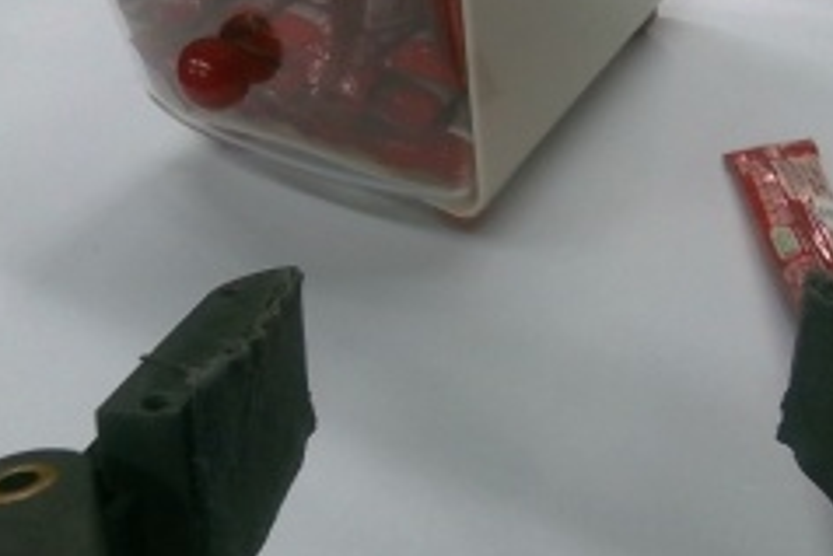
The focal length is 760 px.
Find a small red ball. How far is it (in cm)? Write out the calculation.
Pixel: (208, 68)
Edge pixels: (213, 40), (213, 106)
Size in pixels = 106 - 40 = 66 px
Real size ≈ 1.5 cm
Depth = focal length × real size / size in pixels = 760 × 1.5 / 66 = 17.3 cm
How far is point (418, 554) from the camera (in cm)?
15.2
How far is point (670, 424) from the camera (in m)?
0.169
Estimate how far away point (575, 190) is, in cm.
22.7
